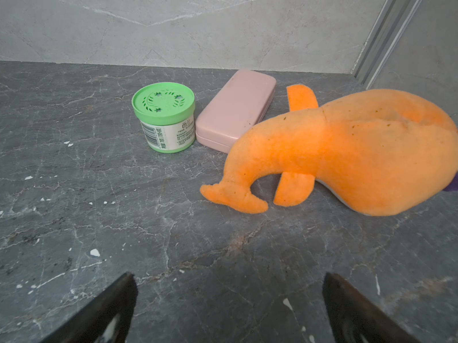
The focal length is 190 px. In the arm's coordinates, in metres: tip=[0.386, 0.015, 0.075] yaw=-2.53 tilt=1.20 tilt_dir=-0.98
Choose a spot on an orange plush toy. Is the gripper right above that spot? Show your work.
Orange plush toy: at (355, 154)
Where the gripper would land: (229, 307)
Error right in the image ~ 0.101 m
Error up in the image ~ 0.094 m
Image right, in the arm's axes = (cos(yaw), sin(yaw)) = (cos(-2.53), sin(-2.53)) = (-0.819, -0.574)
Image up, in the arm's axes = (-sin(yaw), cos(yaw)) = (0.574, -0.819)
Move = error right * image right + error up * image up = 0.101 * (-0.819, -0.574) + 0.094 * (0.574, -0.819) = (-0.029, -0.135) m
Goal = tip + move = (0.386, 0.015) + (-0.029, -0.135) = (0.357, -0.120) m
Length of the move = sqrt((-0.029)**2 + (-0.135)**2) = 0.138 m
Lined up (within 0.02 m)? 0.138 >= 0.02, so no
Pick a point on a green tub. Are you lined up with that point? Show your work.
Green tub: at (164, 119)
Where the gripper would land: (229, 307)
Error right in the image ~ -0.073 m
Error up in the image ~ 0.142 m
Image right, in the arm's axes = (cos(yaw), sin(yaw)) = (cos(-2.53), sin(-2.53)) = (-0.819, -0.574)
Image up, in the arm's axes = (-sin(yaw), cos(yaw)) = (0.574, -0.819)
Move = error right * image right + error up * image up = -0.073 * (-0.819, -0.574) + 0.142 * (0.574, -0.819) = (0.141, -0.074) m
Goal = tip + move = (0.386, 0.015) + (0.141, -0.074) = (0.527, -0.059) m
Length of the move = sqrt(0.141**2 + (-0.074)**2) = 0.159 m
Lined up (within 0.02 m)? 0.159 >= 0.02, so no
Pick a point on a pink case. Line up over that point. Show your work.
Pink case: at (236, 107)
Where the gripper would land: (229, 307)
Error right in the image ~ 0.002 m
Error up in the image ~ 0.200 m
Image right, in the arm's axes = (cos(yaw), sin(yaw)) = (cos(-2.53), sin(-2.53)) = (-0.819, -0.574)
Image up, in the arm's axes = (-sin(yaw), cos(yaw)) = (0.574, -0.819)
Move = error right * image right + error up * image up = 0.002 * (-0.819, -0.574) + 0.200 * (0.574, -0.819) = (0.113, -0.165) m
Goal = tip + move = (0.386, 0.015) + (0.113, -0.165) = (0.499, -0.150) m
Length of the move = sqrt(0.113**2 + (-0.165)**2) = 0.200 m
Already lined up (within 0.02 m)? 0.200 >= 0.02, so no
